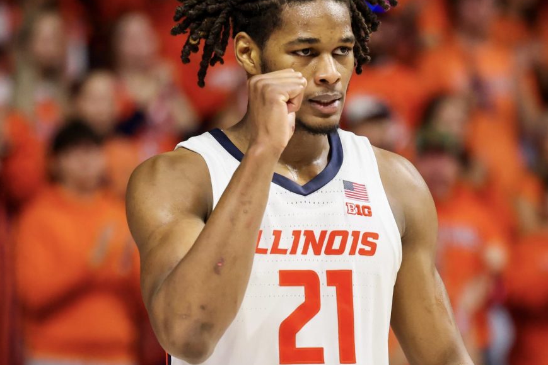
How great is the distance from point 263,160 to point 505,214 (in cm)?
870

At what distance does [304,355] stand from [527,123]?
402 inches

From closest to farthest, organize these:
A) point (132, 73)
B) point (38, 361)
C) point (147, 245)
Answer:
point (147, 245)
point (38, 361)
point (132, 73)

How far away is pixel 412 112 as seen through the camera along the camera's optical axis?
14.9 meters

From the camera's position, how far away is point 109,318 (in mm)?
11598

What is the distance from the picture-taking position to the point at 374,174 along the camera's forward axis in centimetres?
650

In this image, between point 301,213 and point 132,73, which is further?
point 132,73

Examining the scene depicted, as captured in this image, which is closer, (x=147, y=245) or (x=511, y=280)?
(x=147, y=245)

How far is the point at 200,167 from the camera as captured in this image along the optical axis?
6085 millimetres

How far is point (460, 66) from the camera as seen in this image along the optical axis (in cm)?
1538

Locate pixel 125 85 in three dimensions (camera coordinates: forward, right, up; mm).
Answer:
(13814, -913, 598)

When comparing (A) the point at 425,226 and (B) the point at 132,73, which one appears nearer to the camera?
(A) the point at 425,226

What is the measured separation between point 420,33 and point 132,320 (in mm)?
4465

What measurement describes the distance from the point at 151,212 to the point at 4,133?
6.68 meters

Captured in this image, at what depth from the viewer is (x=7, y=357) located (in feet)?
38.6

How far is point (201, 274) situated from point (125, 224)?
6.79 meters

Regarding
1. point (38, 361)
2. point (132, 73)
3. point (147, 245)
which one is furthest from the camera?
point (132, 73)

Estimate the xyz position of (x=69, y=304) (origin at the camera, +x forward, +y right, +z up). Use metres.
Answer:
(11.57, -1.05, -0.63)

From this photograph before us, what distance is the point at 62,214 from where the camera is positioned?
1180 centimetres

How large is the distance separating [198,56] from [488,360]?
2666 mm

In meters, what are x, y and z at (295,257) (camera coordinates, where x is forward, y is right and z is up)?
(5.99, 0.06, -0.20)

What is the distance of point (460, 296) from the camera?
12.8 meters

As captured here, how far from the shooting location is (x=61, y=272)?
11506 mm
